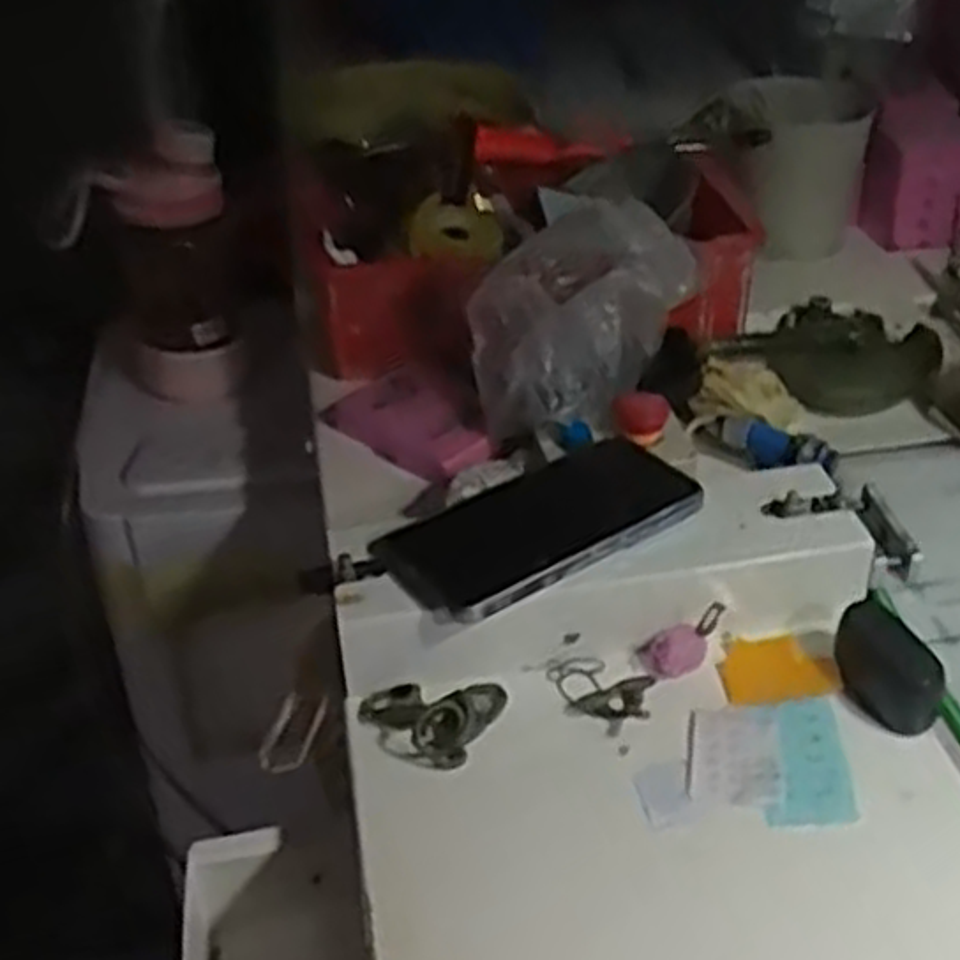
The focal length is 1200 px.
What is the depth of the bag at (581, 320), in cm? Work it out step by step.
Edges: (598, 199), (598, 430)
True size parallel to the image plane ≈ 12.9 cm
Apparent size = 430 − 199 = 231 px
Distance from the camera = focal length × true size / apparent size = 1200 × 12.9 / 231 = 67.0 cm
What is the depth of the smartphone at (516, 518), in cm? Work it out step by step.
Edges: (403, 590), (679, 469)
True size parallel to the image plane ≈ 14.5 cm
Apparent size = √((679 − 403)² + (590 − 469)²) = 301 px
Distance from the camera = focal length × true size / apparent size = 1200 × 14.5 / 301 = 57.8 cm
